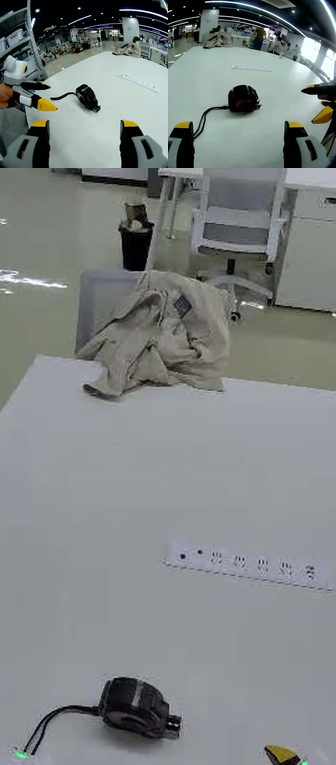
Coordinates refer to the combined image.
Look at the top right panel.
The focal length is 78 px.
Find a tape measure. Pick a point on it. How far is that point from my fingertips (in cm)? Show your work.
Where the fingertips would meet: at (244, 121), depth ≈ 11.6 cm
Tape measure: at (244, 98), depth ≈ 19.9 cm
Ahead = object depth - fingertip depth = 19.9 - 11.6 = 8.3 cm
Right of the fingertips ≈ 0.0 cm
Down from the fingertips ≈ -2.4 cm
Straight-line distance = √(ahead² + right² + down²) = √(8.3² + 0.0² + (-2.4)²) = 8.6 cm
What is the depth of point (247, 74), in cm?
43.9
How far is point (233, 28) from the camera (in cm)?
491.8
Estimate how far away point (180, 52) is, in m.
2.502
